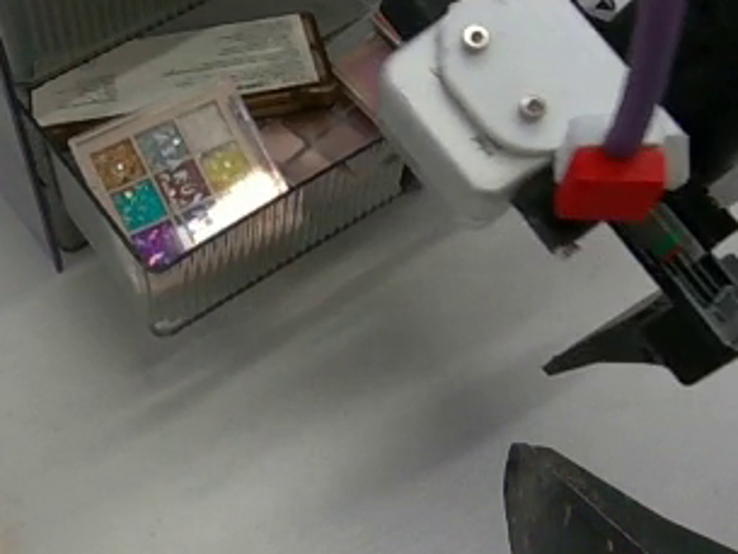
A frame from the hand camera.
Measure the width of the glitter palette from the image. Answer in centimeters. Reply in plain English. The glitter palette is approximately 6.7 cm in width.
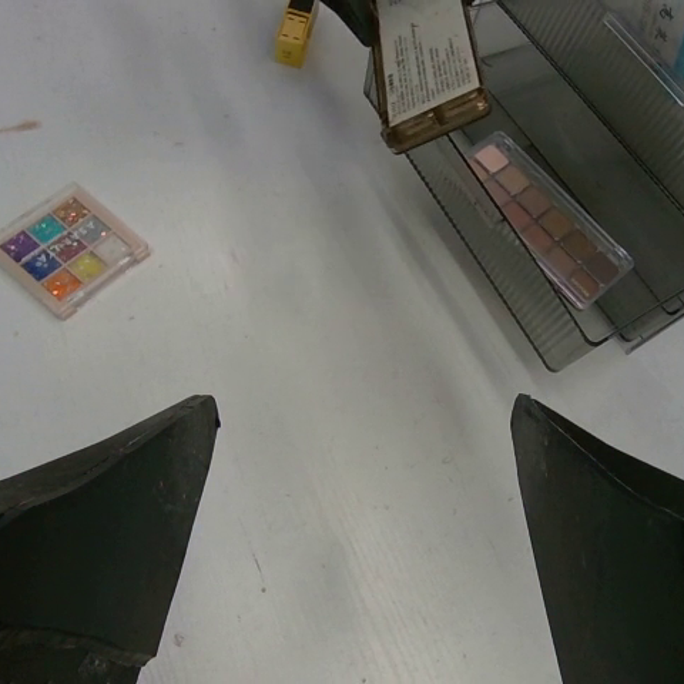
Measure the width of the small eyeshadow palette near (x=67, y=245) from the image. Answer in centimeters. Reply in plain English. The small eyeshadow palette near (x=67, y=245) is approximately 7.2 cm in width.
